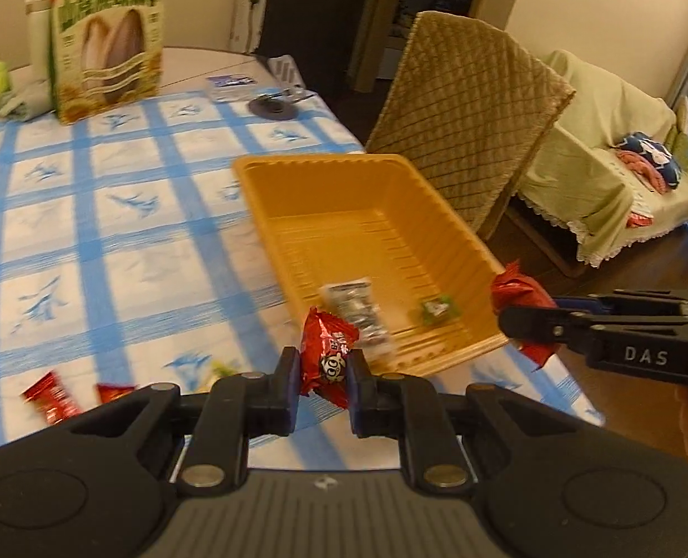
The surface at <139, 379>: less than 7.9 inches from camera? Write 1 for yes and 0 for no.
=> 0
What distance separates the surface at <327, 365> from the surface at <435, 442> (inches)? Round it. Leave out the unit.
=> 3
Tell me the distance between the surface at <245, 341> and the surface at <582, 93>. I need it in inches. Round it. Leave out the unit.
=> 86
